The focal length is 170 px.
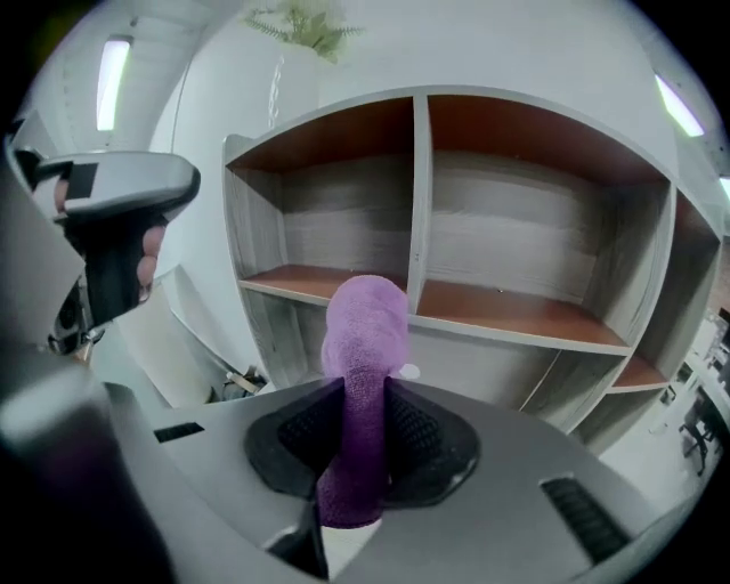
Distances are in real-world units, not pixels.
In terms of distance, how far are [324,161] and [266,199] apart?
137mm

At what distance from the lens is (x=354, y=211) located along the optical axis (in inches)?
11.36

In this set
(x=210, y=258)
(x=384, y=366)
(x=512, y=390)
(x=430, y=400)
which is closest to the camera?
(x=430, y=400)

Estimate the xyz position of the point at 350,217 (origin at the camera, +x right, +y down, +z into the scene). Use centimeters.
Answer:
(-2.7, -13.5, 29.4)

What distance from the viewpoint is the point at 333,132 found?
0.162 m

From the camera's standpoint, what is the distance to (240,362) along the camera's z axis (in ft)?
2.525

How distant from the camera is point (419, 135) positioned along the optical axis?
0.363 ft

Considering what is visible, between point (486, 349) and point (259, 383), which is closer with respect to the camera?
point (486, 349)

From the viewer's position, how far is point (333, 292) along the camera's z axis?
0.224 m

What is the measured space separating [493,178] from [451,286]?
0.180 metres

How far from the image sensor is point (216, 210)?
43.6 centimetres

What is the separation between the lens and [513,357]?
273 millimetres

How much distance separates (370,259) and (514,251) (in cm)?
24.4

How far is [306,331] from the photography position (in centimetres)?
44.4

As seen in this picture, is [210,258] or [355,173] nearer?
[355,173]

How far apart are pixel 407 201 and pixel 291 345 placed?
1.382 feet

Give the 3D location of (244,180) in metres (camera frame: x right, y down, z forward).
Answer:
(-0.217, -0.200, 0.238)

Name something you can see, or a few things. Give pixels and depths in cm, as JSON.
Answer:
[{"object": "cloth", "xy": [365, 342], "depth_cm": 10.9}]
